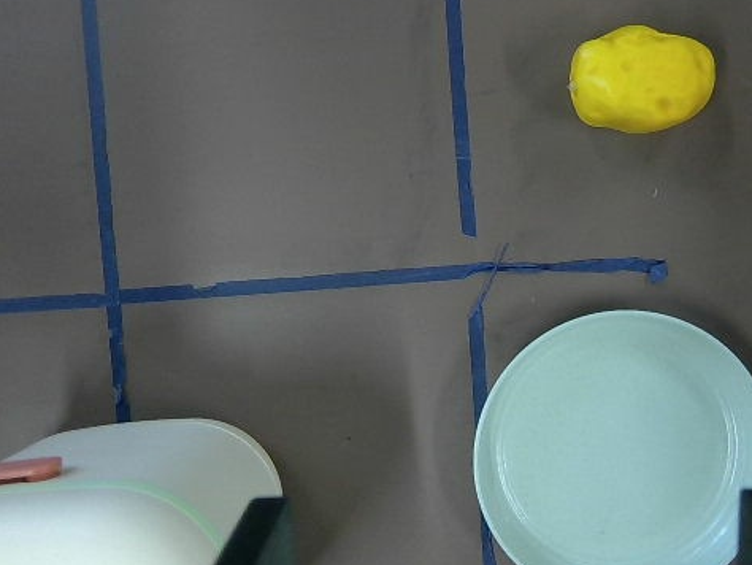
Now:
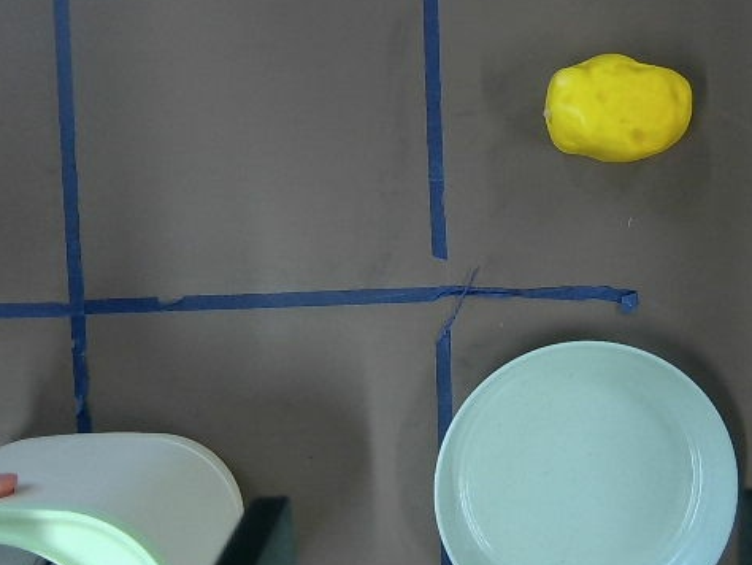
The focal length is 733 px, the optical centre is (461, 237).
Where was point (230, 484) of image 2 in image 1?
[269, 467]
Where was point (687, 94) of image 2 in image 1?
[710, 62]
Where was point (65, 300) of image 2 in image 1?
[101, 291]
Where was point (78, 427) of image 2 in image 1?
[117, 416]
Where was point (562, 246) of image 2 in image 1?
[590, 219]
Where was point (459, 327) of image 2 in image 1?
[491, 303]
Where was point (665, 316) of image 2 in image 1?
[694, 285]
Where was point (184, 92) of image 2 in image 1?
[212, 81]
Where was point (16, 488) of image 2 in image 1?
[61, 470]
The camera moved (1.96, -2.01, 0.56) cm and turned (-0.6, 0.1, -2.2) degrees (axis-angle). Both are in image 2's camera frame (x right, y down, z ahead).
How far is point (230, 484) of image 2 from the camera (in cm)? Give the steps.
Same point in image 1: (269, 467)
Lens distortion: small
Corrected for the turn = (269, 467) rotated by (0.6, -0.1, 2.2) degrees = (260, 451)
Shift in y = 451 - 484 = -33 px
Pixels from centre = 451 - 237 = 214 px
Depth = (focal length × move down - pixels from centre × move ahead) / shift = (733 × (-2.01) - 214 × 0.56) / (-33) = (-1473.33 - 119.84) / (-33) = -1593.17 / (-33) = 48.3 cm
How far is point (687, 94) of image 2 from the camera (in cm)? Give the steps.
Same point in image 1: (710, 62)
Lens distortion: small
Corrected for the turn = (710, 62) rotated by (0.6, -0.1, 2.2) degrees = (716, 64)
Shift in y = 64 - 94 = -30 px
Pixels from centre = 64 - 237 = -173 px
Depth = (focal length × move down - pixels from centre × move ahead) / shift = (733 × (-2.01) - (-173) × 0.56) / (-30) = (-1473.33 - (-96.88)) / (-30) = -1376.45 / (-30) = 45.9 cm
